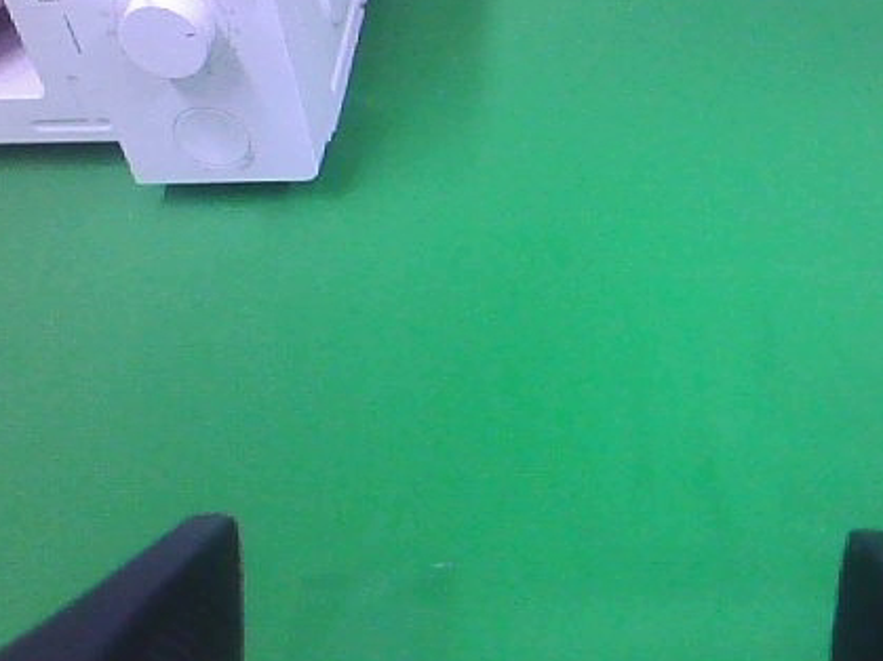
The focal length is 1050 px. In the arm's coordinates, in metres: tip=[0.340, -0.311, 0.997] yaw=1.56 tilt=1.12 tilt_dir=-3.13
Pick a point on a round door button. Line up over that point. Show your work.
Round door button: at (165, 32)
Going straight down, the gripper lands: below the picture
Gap right in the picture ≈ -0.158 m
Gap up in the picture ≈ 0.328 m
Picture right, in the arm's axes = (cos(yaw), sin(yaw)) = (cos(1.56), sin(1.56)) = (0.011, 1.000)
Picture up, in the arm's axes = (-sin(yaw), cos(yaw)) = (-1.000, 0.011)
Move = gap right × picture right + gap up × picture up = -0.158 × (0.011, 1.000) + 0.328 × (-1.000, 0.011) = (-0.330, -0.154) m
New position = tip + move = (0.340, -0.311) + (-0.330, -0.154) = (0.010, -0.465) m
Length of the move = √((-0.330)² + (-0.154)²) = 0.364 m
Lined up to begin with (within 0.02 m)? 0.364 ≥ 0.02, so no
